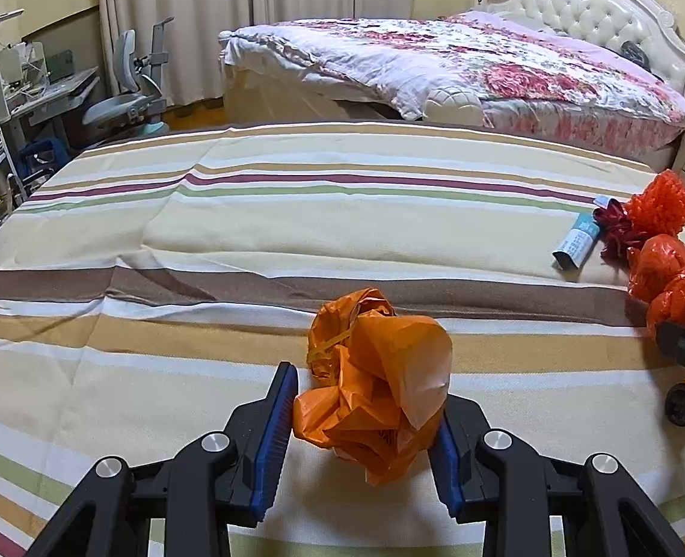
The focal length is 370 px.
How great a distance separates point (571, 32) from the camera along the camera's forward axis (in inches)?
63.27

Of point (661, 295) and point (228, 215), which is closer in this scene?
point (661, 295)

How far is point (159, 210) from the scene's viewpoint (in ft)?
0.847

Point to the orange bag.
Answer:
(377,381)

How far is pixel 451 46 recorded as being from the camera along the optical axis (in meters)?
0.874

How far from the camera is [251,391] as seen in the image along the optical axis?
0.491 ft

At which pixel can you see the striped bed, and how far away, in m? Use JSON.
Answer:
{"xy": [169, 249], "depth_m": 0.220}

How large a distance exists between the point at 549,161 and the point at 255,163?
28.9 cm

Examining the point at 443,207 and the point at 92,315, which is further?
the point at 443,207

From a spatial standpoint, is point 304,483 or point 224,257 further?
point 224,257

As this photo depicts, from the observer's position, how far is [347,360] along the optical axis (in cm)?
10.0

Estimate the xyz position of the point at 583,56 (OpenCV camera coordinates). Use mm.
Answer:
(1165, -1093, 1276)

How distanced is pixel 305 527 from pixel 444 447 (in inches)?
2.67

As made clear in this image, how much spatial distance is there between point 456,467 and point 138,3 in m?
2.801

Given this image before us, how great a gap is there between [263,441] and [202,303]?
12.5 cm

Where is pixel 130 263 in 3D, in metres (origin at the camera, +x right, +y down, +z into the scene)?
(-0.137, -0.010, 0.210)

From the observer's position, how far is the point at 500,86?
565 millimetres

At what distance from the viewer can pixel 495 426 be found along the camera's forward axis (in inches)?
5.33

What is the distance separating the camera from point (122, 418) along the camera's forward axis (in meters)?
0.136
